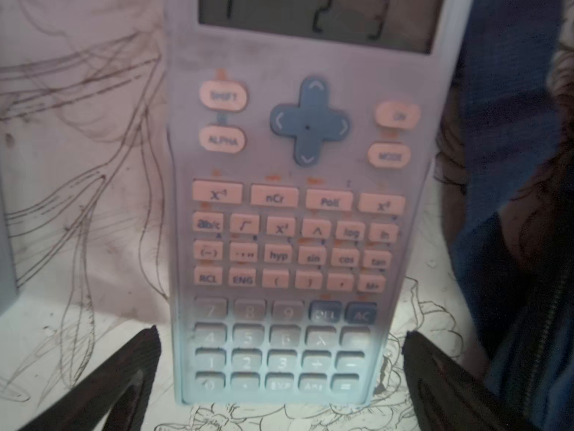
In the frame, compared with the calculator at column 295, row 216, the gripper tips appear lower.
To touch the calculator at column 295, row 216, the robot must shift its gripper 0.005 m to the right, 0.051 m up and 0.003 m forward.
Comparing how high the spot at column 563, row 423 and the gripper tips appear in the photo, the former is lower.
